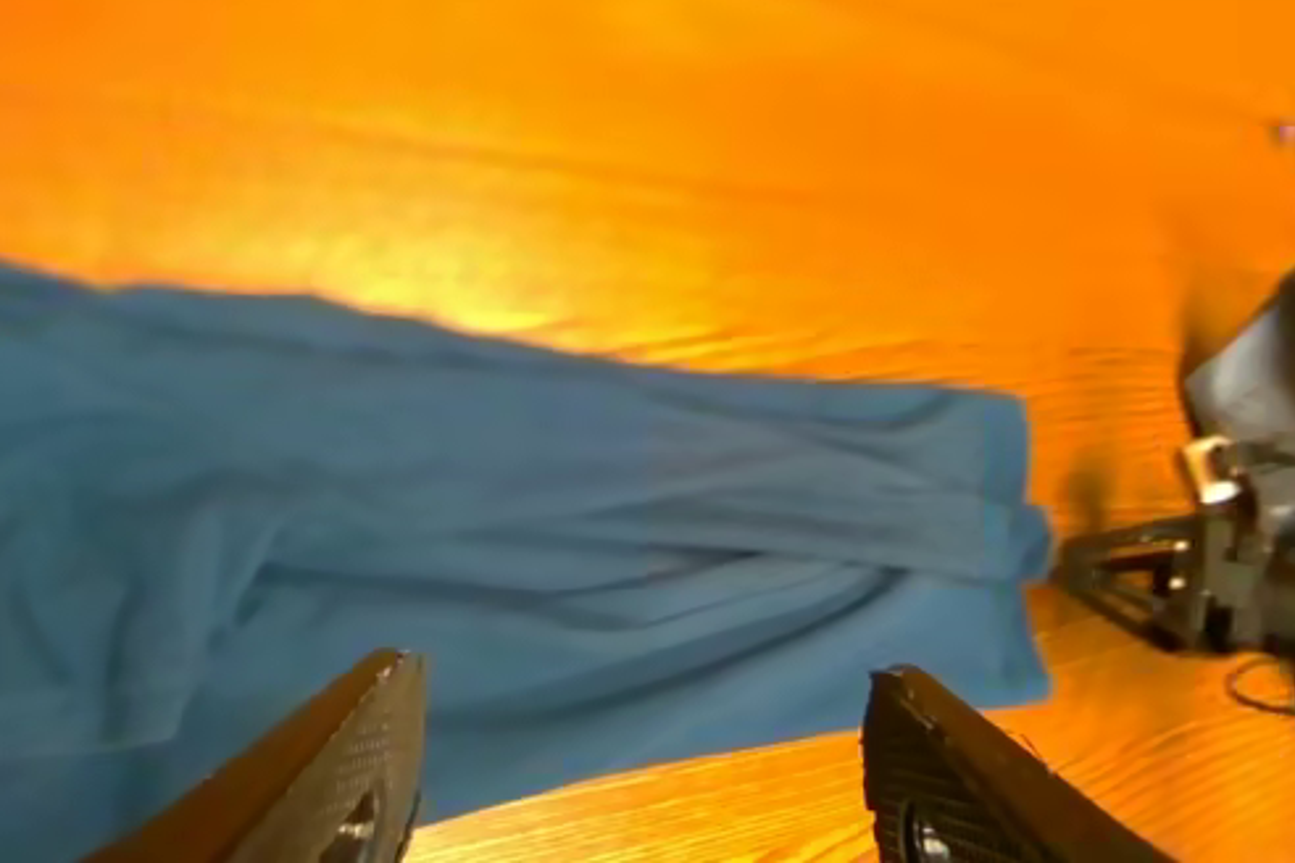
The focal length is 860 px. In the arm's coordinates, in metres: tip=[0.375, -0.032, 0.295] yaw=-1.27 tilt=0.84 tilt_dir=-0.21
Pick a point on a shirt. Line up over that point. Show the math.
Shirt: at (332, 522)
Spot straight below the gripper: (300, 626)
Gap right in the image ≈ 0.009 m
Gap up in the image ≈ 0.041 m
Image right, in the arm's axes = (cos(yaw), sin(yaw)) = (cos(-1.27), sin(-1.27)) = (0.296, -0.955)
Image up, in the arm's axes = (-sin(yaw), cos(yaw)) = (0.955, 0.296)
Move = gap right × image right + gap up × image up = 0.009 × (0.296, -0.955) + 0.041 × (0.955, 0.296) = (0.042, 0.004) m
New position = tip + move = (0.375, -0.032) + (0.042, 0.004) = (0.417, -0.028) m
Distance to move = √(0.042² + 0.004²) = 0.042 m
Lined up before the move (within 0.02 m)? 0.042 ≥ 0.02, so no
